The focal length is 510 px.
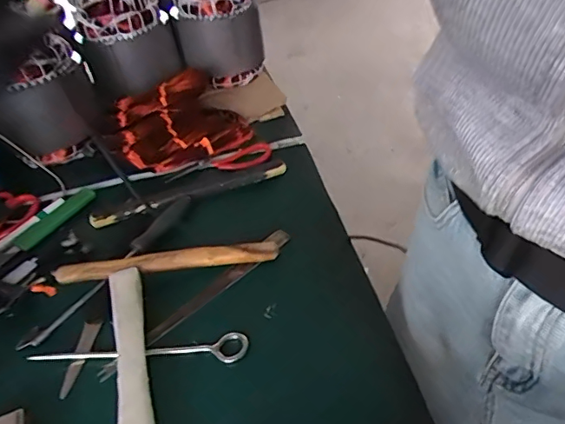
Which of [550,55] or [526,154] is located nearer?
[550,55]

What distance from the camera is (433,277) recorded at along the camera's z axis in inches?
17.61

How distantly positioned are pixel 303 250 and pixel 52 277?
29.1 cm

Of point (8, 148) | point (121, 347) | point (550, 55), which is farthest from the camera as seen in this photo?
point (8, 148)

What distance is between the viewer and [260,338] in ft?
1.734

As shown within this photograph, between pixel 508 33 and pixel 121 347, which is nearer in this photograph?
pixel 508 33

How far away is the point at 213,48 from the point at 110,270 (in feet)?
1.540

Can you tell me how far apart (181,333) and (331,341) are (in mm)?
155

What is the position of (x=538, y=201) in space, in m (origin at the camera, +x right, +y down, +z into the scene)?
(0.123, -0.005, 0.240)

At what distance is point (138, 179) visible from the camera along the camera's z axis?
2.443 feet

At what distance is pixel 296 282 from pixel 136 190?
28.5 centimetres

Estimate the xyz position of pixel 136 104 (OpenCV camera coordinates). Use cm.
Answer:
(-21.6, -16.0, 78.2)

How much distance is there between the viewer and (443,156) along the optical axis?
319 mm

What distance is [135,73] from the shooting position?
88.6 cm

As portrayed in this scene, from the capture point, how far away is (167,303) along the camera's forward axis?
572 millimetres

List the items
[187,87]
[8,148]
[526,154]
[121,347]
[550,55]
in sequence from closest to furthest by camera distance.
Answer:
[550,55], [526,154], [121,347], [8,148], [187,87]

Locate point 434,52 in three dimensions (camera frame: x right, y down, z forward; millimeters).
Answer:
(90, -95, 299)

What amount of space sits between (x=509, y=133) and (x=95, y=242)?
0.529 metres

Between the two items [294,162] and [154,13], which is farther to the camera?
[154,13]

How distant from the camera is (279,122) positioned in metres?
0.829

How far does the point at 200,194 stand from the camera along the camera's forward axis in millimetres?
688

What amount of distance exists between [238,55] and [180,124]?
24.7cm

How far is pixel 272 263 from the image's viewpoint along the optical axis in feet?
1.980
